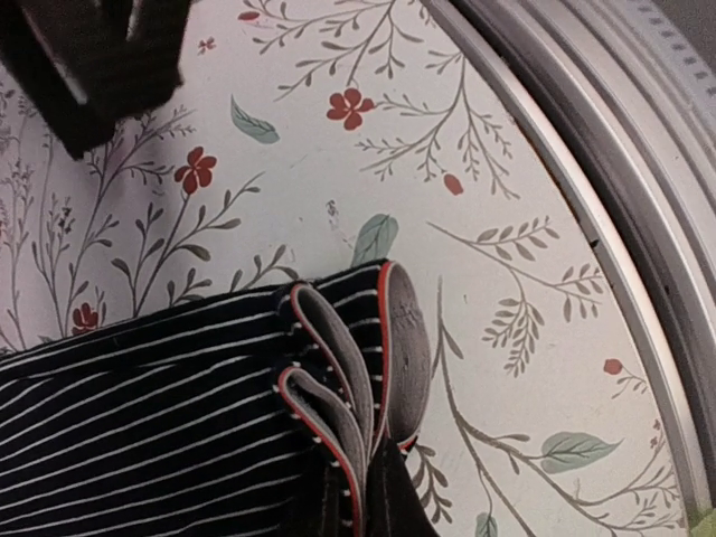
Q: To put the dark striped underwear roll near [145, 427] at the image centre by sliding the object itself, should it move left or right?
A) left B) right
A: B)
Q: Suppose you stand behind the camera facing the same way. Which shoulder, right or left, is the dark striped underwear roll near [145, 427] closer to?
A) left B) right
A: A)
